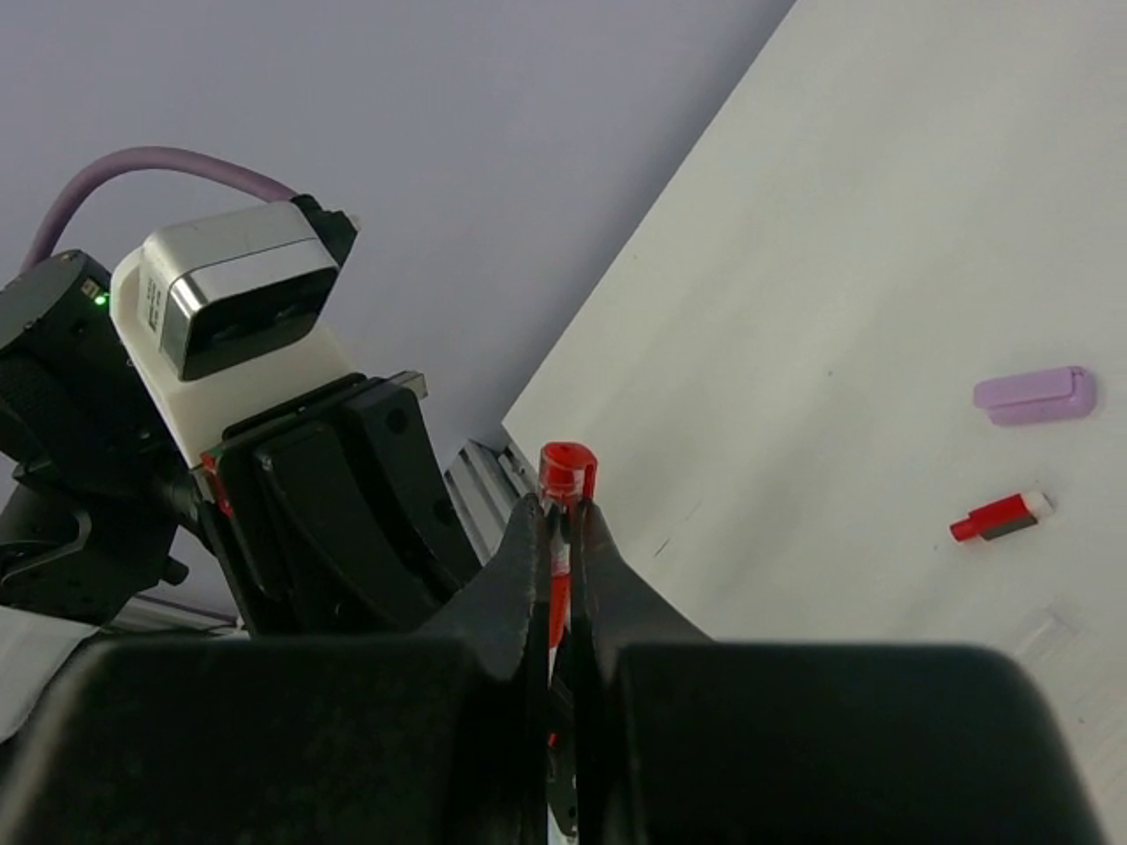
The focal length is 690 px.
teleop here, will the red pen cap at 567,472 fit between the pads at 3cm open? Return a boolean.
true
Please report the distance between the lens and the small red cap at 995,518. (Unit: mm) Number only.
307
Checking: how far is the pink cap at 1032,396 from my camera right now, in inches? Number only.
12.4
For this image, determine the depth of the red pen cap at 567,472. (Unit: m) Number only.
0.139
